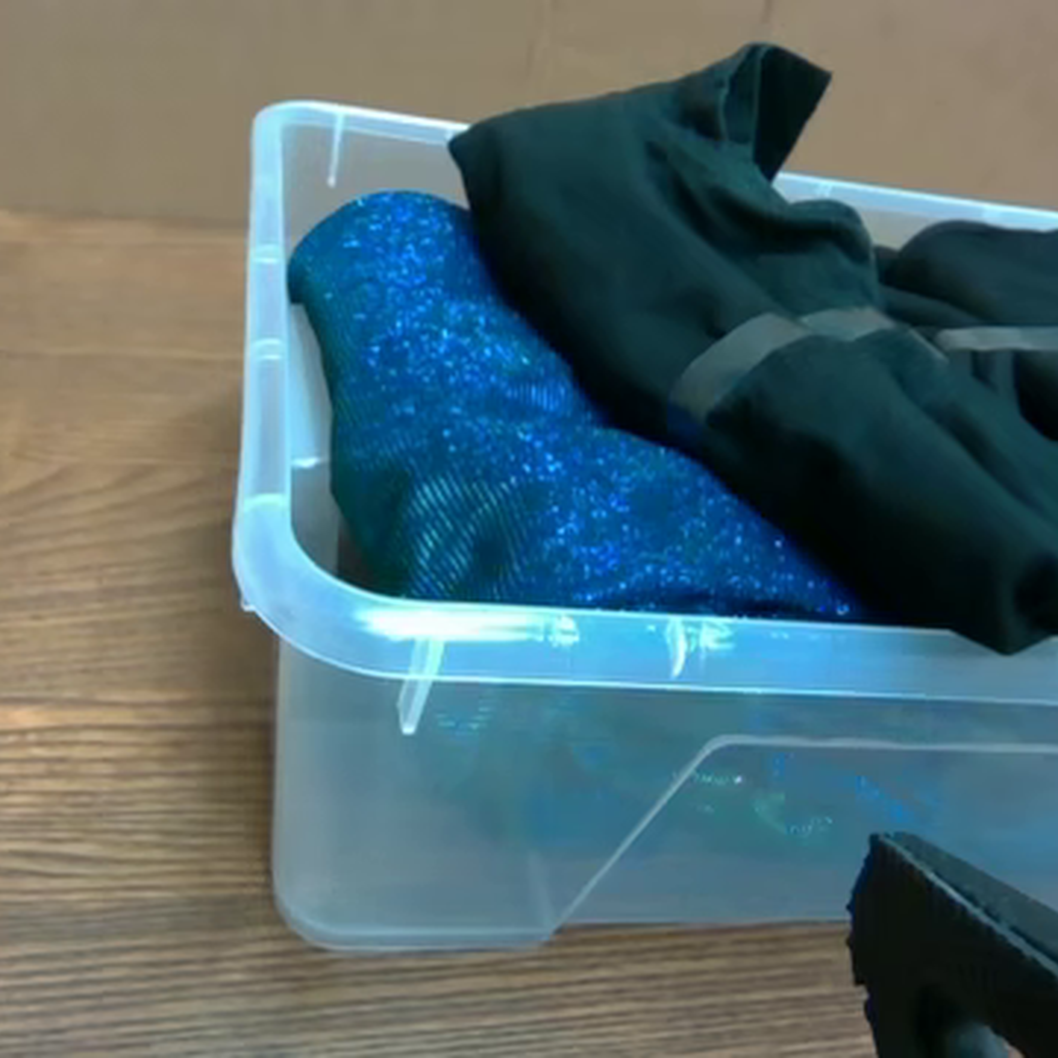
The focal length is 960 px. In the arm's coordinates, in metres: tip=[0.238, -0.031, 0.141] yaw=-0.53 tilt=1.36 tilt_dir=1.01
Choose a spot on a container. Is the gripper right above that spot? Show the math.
Container: pixel (556, 765)
Going straight down, the gripper lands: below the picture
Error right in the picture: about 0.045 m
Error up in the picture: about 0.067 m
Picture right, in the arm's axes = (cos(yaw), sin(yaw)) = (cos(-0.53), sin(-0.53)) = (0.863, -0.506)
Picture up, in the arm's axes = (-sin(yaw), cos(yaw)) = (0.506, 0.863)
Move = error right * picture right + error up * picture up = 0.045 * (0.863, -0.506) + 0.067 * (0.506, 0.863) = (0.073, 0.035) m
New position = tip + move = (0.238, -0.031) + (0.073, 0.035) = (0.311, 0.004) m
Length of the move = sqrt(0.073^2 + 0.035^2) = 0.081 m
Lined up (within 0.02 m)? 0.081 >= 0.02, so no
